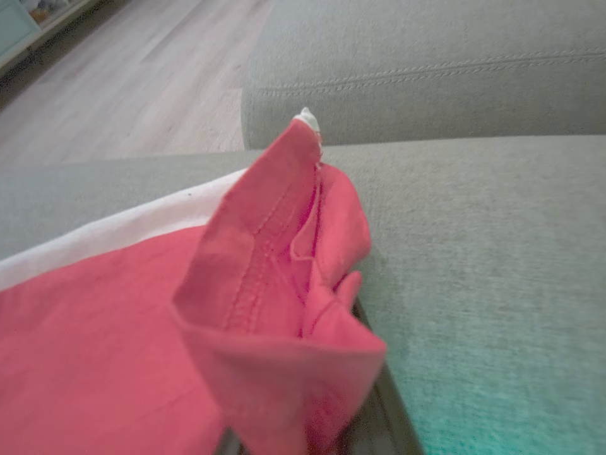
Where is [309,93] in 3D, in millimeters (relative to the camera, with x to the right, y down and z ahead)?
(7, -135, 328)

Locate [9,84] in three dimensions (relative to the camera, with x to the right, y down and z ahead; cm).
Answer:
(-167.1, -81.3, 183.1)

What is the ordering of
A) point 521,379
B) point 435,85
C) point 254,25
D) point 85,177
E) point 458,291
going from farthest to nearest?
1. point 254,25
2. point 435,85
3. point 85,177
4. point 458,291
5. point 521,379

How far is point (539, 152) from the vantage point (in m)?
0.161

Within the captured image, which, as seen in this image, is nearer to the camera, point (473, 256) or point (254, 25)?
point (473, 256)

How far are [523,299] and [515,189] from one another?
0.062 meters

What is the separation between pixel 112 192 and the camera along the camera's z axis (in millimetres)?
227

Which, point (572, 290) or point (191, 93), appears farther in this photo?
point (191, 93)

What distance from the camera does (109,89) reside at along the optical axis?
137.0 cm

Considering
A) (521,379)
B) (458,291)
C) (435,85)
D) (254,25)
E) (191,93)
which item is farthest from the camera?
(254,25)

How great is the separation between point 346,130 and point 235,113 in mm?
752

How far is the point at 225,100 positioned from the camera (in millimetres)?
1056

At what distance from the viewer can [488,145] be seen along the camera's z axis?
17.5 centimetres

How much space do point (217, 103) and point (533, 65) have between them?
95.3 centimetres

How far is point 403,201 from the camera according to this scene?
0.498 ft

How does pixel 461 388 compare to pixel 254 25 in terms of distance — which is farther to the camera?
pixel 254 25

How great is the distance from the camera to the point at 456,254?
122mm

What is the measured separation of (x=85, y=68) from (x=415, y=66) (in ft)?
6.230

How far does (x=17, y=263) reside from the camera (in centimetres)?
12.6

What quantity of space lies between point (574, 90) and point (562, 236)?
0.231 meters

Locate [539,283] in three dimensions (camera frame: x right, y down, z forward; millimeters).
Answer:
(85, 20, 106)

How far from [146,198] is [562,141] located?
0.251 metres

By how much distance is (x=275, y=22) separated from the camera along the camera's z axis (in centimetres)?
40.8
